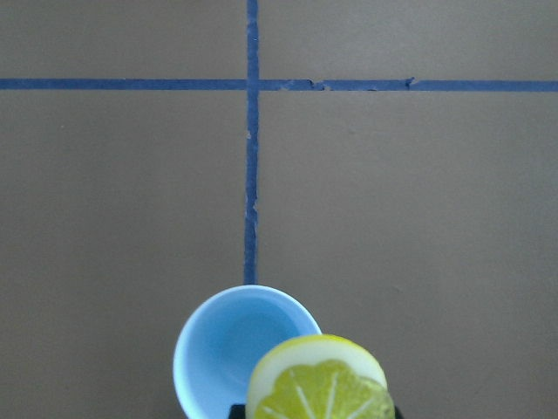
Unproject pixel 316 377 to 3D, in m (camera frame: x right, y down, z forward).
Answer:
(0.010, 0.047, 0.112)

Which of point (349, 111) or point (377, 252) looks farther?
point (349, 111)

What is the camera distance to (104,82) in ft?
1.079

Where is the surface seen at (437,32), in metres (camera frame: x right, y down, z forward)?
(0.134, -0.150, 0.344)

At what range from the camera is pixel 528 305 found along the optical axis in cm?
29.3

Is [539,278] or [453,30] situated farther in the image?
[453,30]

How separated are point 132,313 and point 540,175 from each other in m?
0.327

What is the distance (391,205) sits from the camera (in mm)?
309

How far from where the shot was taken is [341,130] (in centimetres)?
32.2

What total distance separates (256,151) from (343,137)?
7.0cm

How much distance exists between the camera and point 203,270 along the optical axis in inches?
11.65

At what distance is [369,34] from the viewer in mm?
343

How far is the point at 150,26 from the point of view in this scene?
342 millimetres

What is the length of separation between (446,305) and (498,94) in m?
0.179

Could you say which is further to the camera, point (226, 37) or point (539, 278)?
point (226, 37)

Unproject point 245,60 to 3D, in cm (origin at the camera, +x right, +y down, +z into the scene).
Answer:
(-2.9, -12.3, 33.6)

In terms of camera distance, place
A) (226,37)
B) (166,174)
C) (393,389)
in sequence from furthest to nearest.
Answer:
(226,37)
(166,174)
(393,389)

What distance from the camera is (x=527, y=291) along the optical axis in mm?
295

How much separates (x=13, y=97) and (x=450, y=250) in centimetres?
36.5

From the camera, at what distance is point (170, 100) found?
1.071 feet

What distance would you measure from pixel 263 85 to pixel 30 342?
258 millimetres

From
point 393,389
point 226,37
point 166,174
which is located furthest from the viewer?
point 226,37

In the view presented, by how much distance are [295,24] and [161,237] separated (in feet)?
0.688
